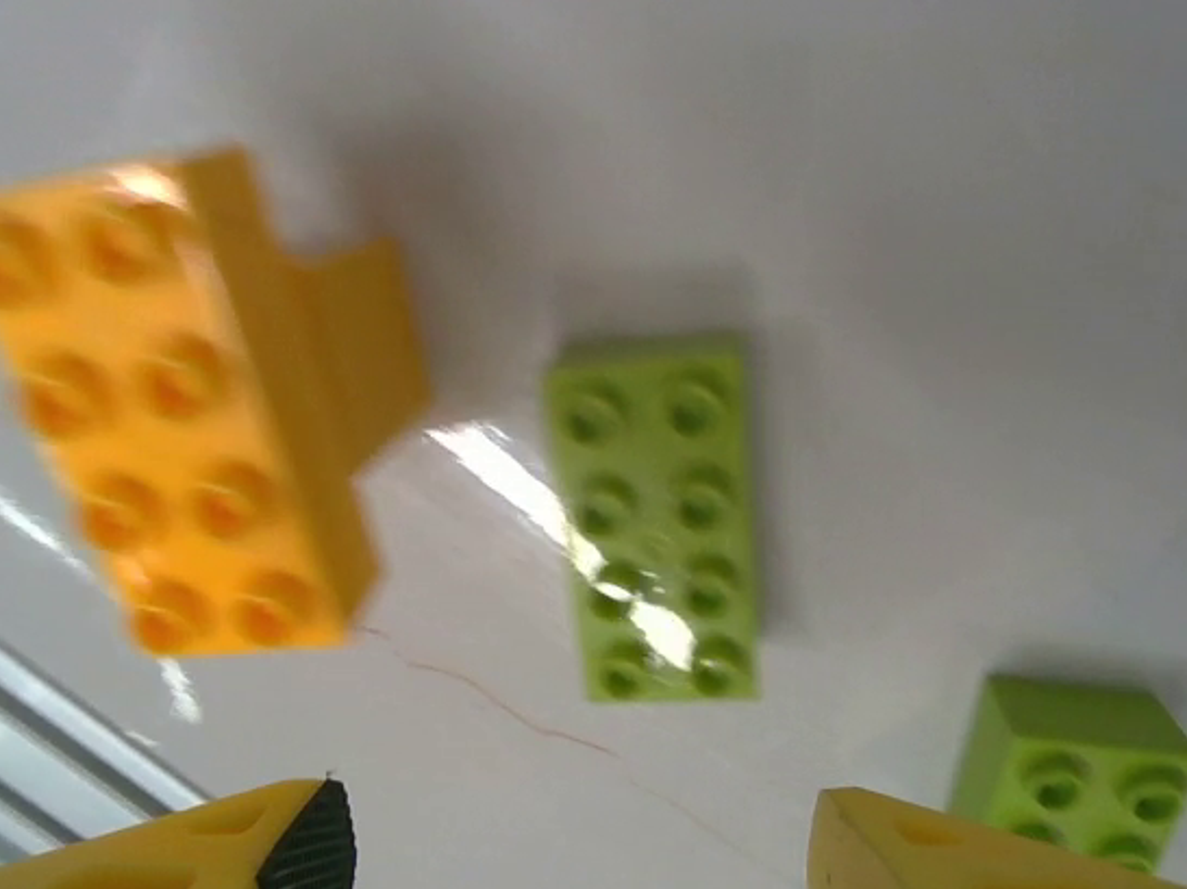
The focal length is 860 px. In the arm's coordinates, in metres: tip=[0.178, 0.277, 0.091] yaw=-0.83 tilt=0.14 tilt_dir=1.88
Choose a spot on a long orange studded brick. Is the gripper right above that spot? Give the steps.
Long orange studded brick: pixel (181, 409)
Spot straight below the gripper: (619, 582)
Error right in the image ≈ -0.051 m
Error up in the image ≈ 0.040 m
Image right, in the arm's axes = (cos(yaw), sin(yaw)) = (cos(-0.83), sin(-0.83)) = (0.675, -0.738)
Image up, in the arm's axes = (-sin(yaw), cos(yaw)) = (0.738, 0.675)
Move = error right * image right + error up * image up = -0.051 * (0.675, -0.738) + 0.040 * (0.738, 0.675) = (-0.005, 0.065) m
New position = tip + move = (0.178, 0.277) + (-0.005, 0.065) = (0.173, 0.342) m
Length of the move = sqrt((-0.005)^2 + 0.065^2) = 0.065 m
Lined up (within 0.02 m)? 0.065 >= 0.02, so no
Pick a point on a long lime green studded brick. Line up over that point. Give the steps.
Long lime green studded brick: pixel (655, 522)
Spot straight below the gripper: (619, 582)
Error right in the image ≈ 0.005 m
Error up in the image ≈ 0.012 m
Image right, in the arm's axes = (cos(yaw), sin(yaw)) = (cos(-0.83), sin(-0.83)) = (0.675, -0.738)
Image up, in the arm's axes = (-sin(yaw), cos(yaw)) = (0.738, 0.675)
Move = error right * image right + error up * image up = 0.005 * (0.675, -0.738) + 0.012 * (0.738, 0.675) = (0.012, 0.004) m
New position = tip + move = (0.178, 0.277) + (0.012, 0.004) = (0.190, 0.281) m
Length of the move = sqrt(0.012^2 + 0.004^2) = 0.013 m
Lined up to begin with (within 0.02 m)? 0.013 < 0.02, so yes
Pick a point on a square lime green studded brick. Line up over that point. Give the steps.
Square lime green studded brick: pixel (1075, 779)
Spot straight below the gripper: (619, 582)
Error right in the image ≈ 0.081 m
Error up in the image ≈ -0.033 m
Image right, in the arm's axes = (cos(yaw), sin(yaw)) = (cos(-0.83), sin(-0.83)) = (0.675, -0.738)
Image up, in the arm's axes = (-sin(yaw), cos(yaw)) = (0.738, 0.675)
Move = error right * image right + error up * image up = 0.081 * (0.675, -0.738) + (-0.033) * (0.738, 0.675) = (0.030, -0.082) m
New position = tip + move = (0.178, 0.277) + (0.030, -0.082) = (0.208, 0.195) m
Length of the move = sqrt(0.030^2 + (-0.082)^2) = 0.087 m
Lined up to begin with (within 0.02 m)? 0.087 >= 0.02, so no
